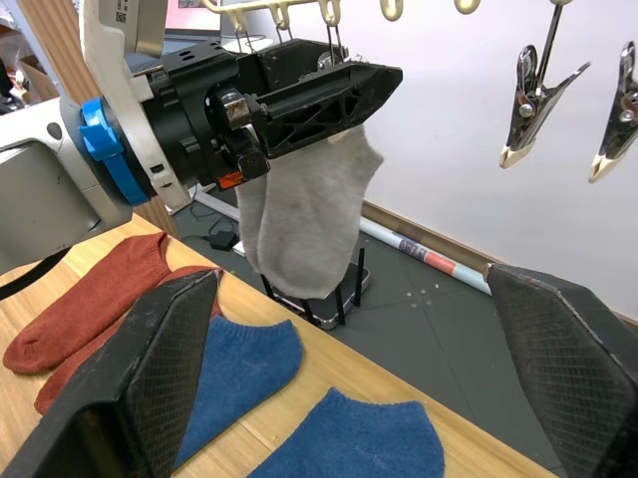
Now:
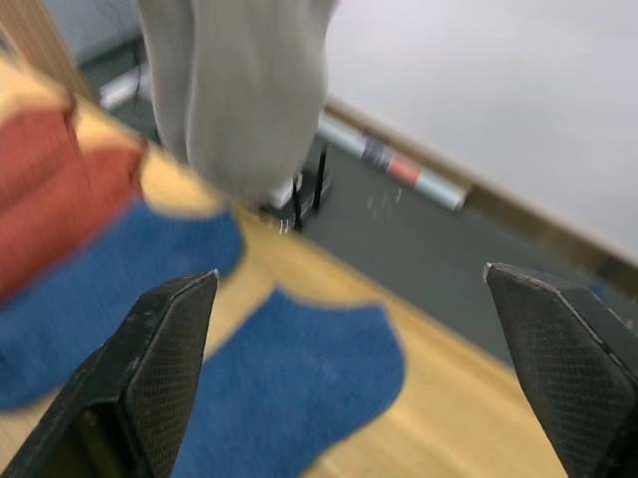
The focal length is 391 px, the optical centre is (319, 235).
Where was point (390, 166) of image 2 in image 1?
[427, 255]
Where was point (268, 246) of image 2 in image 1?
[323, 350]
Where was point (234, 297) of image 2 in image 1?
[298, 395]
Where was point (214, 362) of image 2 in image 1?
[283, 451]
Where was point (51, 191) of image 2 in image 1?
hidden
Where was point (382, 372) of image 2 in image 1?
[424, 462]
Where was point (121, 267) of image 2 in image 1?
[206, 370]
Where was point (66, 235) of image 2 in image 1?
hidden
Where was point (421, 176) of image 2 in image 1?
[457, 264]
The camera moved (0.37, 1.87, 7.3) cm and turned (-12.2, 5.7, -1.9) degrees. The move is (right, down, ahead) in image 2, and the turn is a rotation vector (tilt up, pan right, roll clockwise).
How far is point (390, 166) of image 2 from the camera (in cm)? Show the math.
Same point in image 1: (427, 255)
Lens distortion: small
Corrected for the turn = (427, 255) rotated by (12.2, -5.7, 1.9) degrees = (388, 175)
Shift in y = 175 − 166 = 9 px, too small to triangulate
Depth ≈ 121.6 cm
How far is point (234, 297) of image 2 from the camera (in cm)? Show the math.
Same point in image 1: (298, 395)
Lens distortion: small
Corrected for the turn = (298, 395) rotated by (12.2, -5.7, 1.9) degrees = (257, 304)
Shift in x = 257 − 234 = 23 px
Pixels from centre = 257 − 319 = -62 px
Depth = (focal length × move right − pixels from centre × move ahead) / shift = (391 × 0.37 − (-62) × 7.3) / 23 = (144.67 − (-452.6)) / 23 = 597.27 / 23 = 26.0 cm
